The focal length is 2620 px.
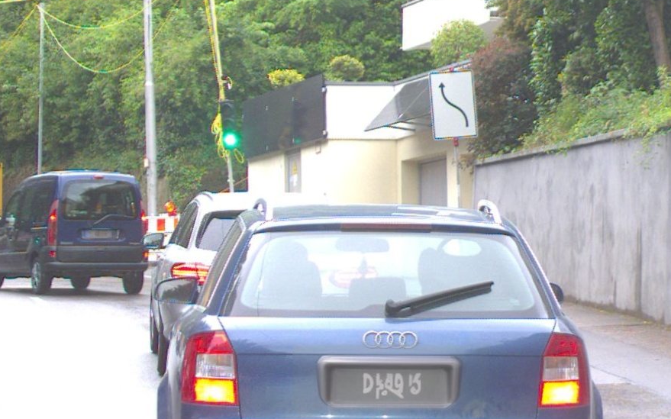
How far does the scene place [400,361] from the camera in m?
9.43

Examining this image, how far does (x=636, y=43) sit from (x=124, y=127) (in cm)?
3024

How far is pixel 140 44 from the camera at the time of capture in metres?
59.1

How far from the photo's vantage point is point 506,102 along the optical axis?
36.4 metres

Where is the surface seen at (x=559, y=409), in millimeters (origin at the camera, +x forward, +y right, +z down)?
(9265, 793, 705)

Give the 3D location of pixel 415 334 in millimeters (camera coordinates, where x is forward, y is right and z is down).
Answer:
(9455, 288, 450)

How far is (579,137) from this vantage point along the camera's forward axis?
3080 cm

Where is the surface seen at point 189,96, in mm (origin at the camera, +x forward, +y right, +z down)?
(57034, -3153, -2432)

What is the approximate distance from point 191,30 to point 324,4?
308cm

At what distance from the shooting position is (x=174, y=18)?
56.3 meters

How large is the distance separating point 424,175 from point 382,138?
3.22 feet

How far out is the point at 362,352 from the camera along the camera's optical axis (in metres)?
9.44

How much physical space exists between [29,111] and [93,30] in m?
3.11

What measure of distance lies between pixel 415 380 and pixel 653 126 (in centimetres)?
1740

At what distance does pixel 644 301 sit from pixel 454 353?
18.1 metres

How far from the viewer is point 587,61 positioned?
34.7 meters

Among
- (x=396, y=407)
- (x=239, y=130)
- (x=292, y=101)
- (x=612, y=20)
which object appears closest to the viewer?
(x=396, y=407)

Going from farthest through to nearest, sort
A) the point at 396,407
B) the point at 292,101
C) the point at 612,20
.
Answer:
1. the point at 292,101
2. the point at 612,20
3. the point at 396,407

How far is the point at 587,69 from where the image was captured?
3353 cm

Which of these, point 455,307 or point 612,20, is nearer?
point 455,307

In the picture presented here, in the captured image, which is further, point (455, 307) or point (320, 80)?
point (320, 80)

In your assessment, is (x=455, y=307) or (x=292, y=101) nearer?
(x=455, y=307)

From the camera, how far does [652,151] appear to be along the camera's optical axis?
2735cm
